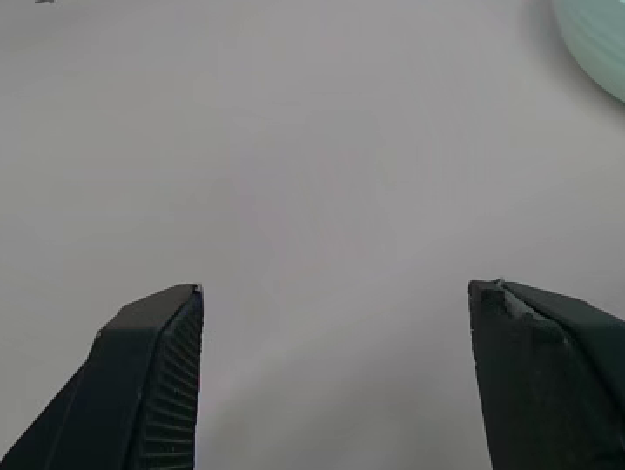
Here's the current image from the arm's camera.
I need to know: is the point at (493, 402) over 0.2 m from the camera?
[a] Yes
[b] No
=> [b] No
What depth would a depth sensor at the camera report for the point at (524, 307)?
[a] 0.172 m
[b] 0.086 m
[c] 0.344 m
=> [b] 0.086 m
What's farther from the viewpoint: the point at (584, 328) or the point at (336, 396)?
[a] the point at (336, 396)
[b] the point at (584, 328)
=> [a] the point at (336, 396)
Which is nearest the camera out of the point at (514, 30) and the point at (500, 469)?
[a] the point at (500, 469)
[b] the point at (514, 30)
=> [a] the point at (500, 469)
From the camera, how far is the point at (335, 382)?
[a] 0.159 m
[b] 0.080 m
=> [a] 0.159 m
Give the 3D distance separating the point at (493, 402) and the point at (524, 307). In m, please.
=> 0.017 m
